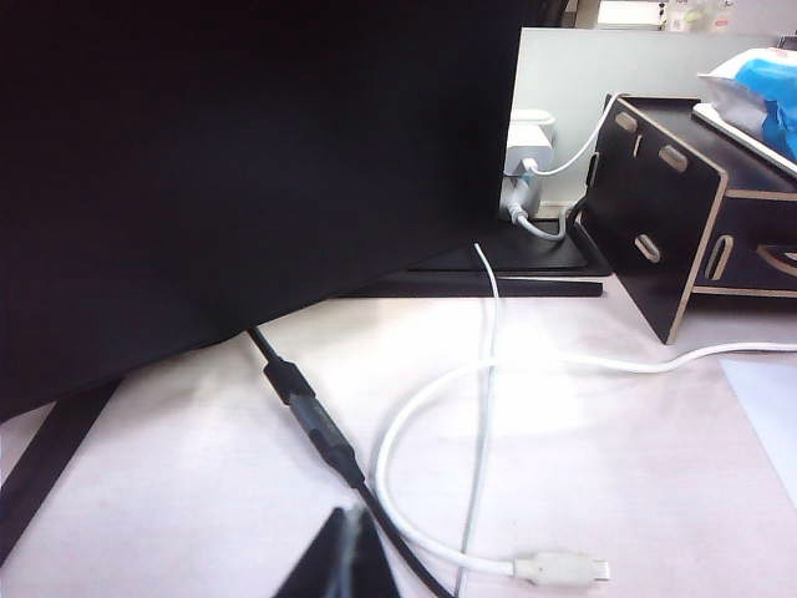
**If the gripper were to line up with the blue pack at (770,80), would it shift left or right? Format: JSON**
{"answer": "right"}

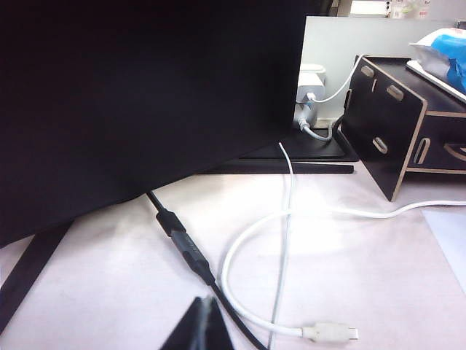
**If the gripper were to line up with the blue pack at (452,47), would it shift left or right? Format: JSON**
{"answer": "right"}

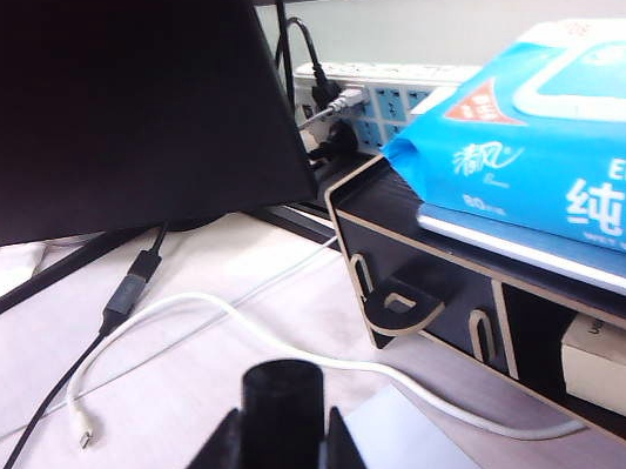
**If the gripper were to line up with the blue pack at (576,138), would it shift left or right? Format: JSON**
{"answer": "right"}

